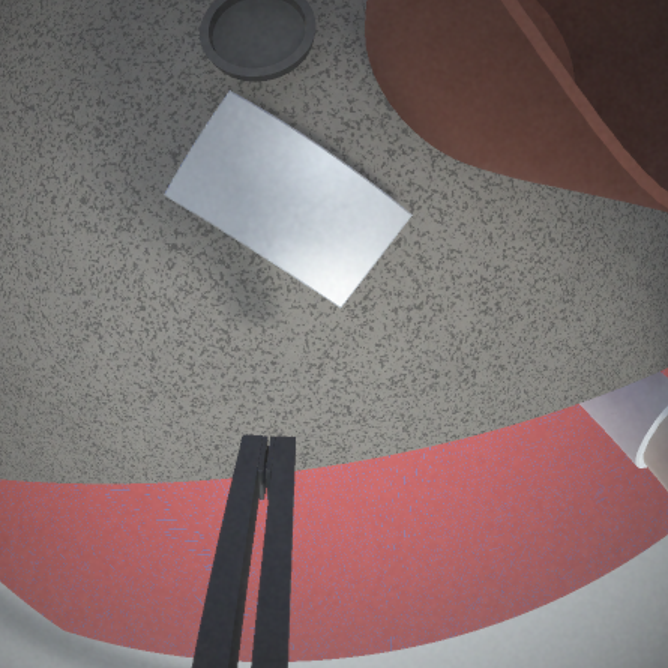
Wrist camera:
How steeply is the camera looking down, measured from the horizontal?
65°

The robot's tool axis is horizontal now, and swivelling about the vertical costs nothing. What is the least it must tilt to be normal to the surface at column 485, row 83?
1°

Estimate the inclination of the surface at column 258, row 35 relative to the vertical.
90°

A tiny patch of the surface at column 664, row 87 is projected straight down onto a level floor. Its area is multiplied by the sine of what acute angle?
2°

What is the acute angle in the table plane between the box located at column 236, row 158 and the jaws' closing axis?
33°

